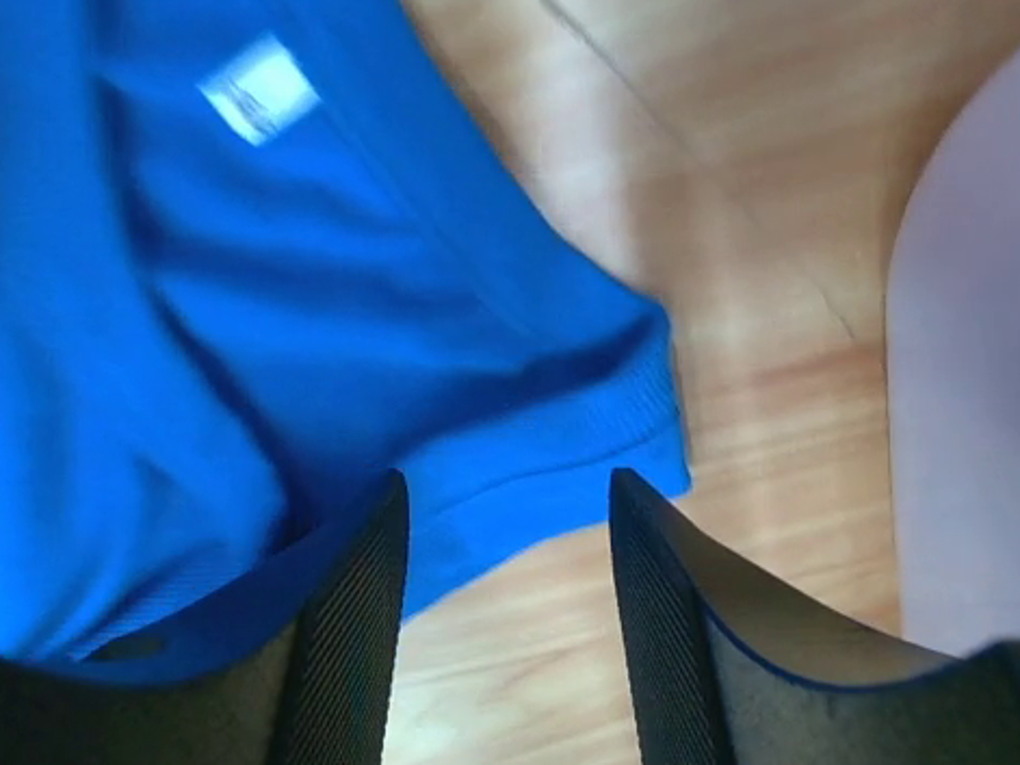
the bright blue garment at [137, 336] camera distance = 0.176 m
gripper opening for the white label at [260, 94] = 0.017 m
